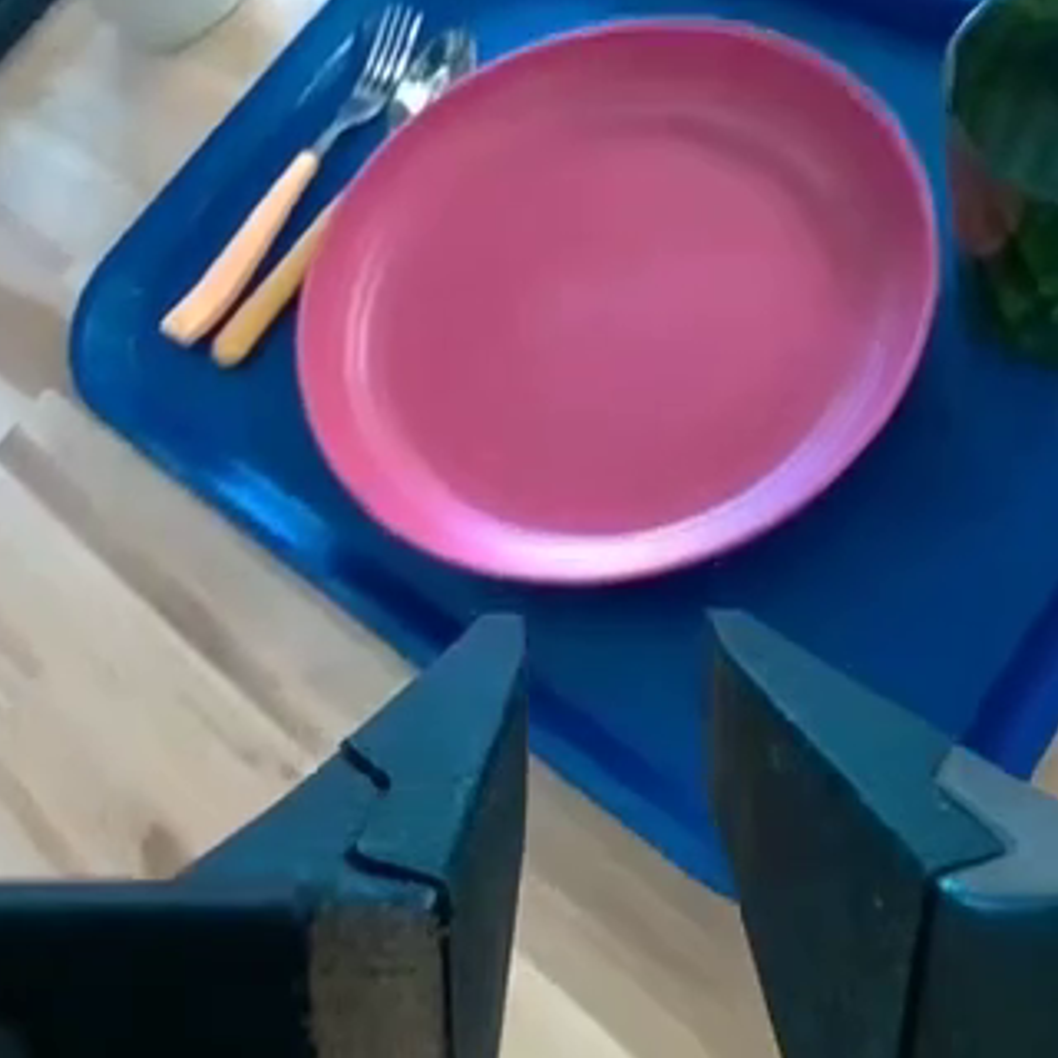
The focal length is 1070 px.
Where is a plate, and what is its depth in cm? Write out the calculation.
Pixel: (616, 309)
Opposite edges: (310, 426), (924, 180)
Apparent span = √((924 − 310)² + (426 − 180)²) = 661 px
Actual span ≈ 25.1 cm
Depth = focal length × actual span / apparent span = 1070 × 25.1 / 661 = 40.6 cm
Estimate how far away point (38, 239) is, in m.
0.58
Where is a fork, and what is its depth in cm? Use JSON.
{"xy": [388, 57], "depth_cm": 54.7}
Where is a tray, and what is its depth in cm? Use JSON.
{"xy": [953, 573], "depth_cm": 37.2}
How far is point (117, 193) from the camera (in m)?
0.58
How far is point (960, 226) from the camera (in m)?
0.37
